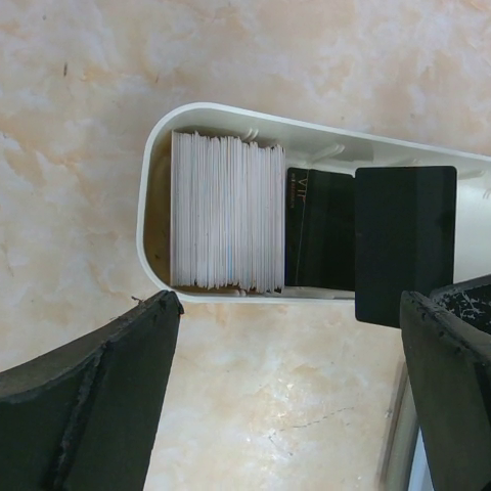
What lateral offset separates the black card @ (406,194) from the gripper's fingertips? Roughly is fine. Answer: 0.06 meters right
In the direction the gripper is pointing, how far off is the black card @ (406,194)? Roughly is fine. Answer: 0.07 meters
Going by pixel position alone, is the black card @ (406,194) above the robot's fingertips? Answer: yes
